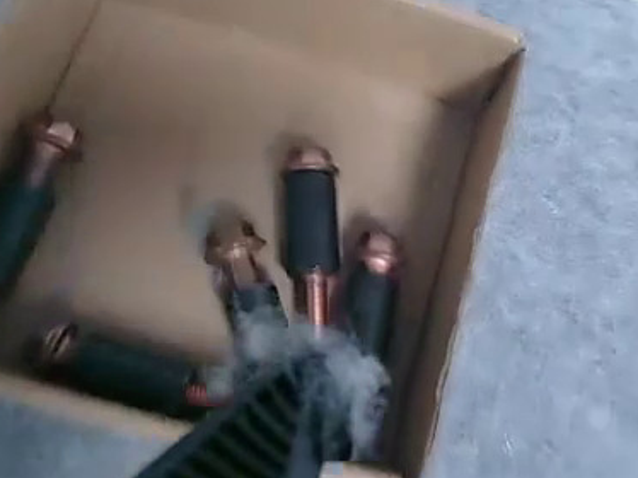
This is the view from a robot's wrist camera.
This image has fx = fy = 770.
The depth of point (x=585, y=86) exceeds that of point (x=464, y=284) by 0.074 metres.
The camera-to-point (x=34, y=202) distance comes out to 0.253 metres.
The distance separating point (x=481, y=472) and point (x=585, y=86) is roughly 0.152 metres.
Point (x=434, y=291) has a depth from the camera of 0.262 metres.
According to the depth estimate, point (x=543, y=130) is 0.288 metres from the camera.
